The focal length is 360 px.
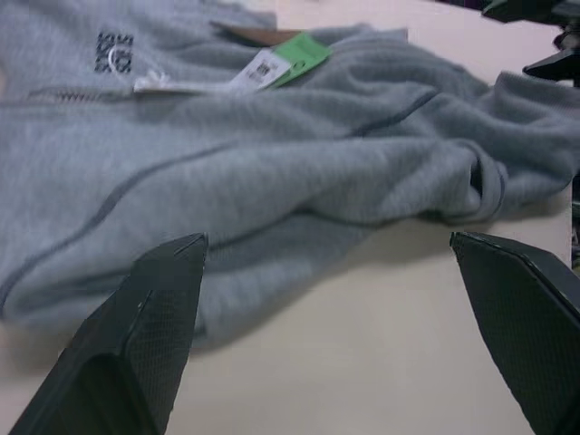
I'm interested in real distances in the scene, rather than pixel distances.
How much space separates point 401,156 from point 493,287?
12.3cm

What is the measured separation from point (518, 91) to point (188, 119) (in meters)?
0.24

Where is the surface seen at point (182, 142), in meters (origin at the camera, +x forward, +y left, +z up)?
(0.200, 0.060, 0.043)

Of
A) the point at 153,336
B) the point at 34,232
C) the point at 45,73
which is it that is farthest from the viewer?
the point at 45,73

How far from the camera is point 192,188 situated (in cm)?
15.9

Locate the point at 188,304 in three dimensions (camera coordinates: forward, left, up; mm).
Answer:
(84, 24, -20)

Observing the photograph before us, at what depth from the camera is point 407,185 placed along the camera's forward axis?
198mm

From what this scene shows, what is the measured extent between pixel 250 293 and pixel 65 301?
0.251ft

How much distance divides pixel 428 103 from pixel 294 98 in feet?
0.33

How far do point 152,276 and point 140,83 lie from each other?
0.20 m

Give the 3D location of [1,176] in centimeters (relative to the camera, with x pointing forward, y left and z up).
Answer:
(17.8, 14.6, 2.1)

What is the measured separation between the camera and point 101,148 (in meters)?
0.18

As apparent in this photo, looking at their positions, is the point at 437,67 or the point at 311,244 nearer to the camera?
the point at 311,244

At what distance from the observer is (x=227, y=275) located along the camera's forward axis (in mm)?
167

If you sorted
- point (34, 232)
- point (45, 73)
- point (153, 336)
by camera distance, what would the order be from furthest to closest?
point (45, 73) → point (34, 232) → point (153, 336)

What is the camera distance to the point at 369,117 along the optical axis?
23.9cm

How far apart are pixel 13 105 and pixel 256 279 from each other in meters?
0.17

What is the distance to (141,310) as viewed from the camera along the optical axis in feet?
0.20

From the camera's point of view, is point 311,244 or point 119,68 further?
point 119,68

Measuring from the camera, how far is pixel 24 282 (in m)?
0.13

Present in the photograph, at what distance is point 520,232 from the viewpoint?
0.23 metres

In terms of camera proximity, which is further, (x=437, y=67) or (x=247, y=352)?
(x=437, y=67)

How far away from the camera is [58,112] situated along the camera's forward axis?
0.20 metres
